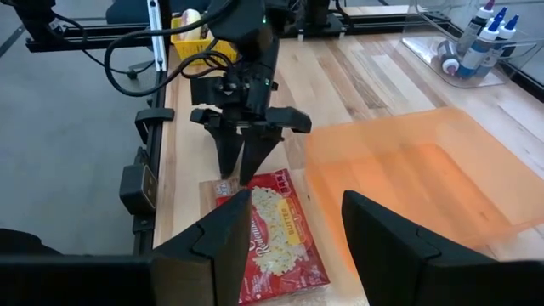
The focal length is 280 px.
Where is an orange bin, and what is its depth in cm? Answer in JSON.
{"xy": [422, 161], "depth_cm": 42.6}
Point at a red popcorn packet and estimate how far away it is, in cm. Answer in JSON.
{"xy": [284, 266], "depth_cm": 29.5}
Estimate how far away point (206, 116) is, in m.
0.387
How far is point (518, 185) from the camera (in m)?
0.350
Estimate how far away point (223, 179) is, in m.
0.374
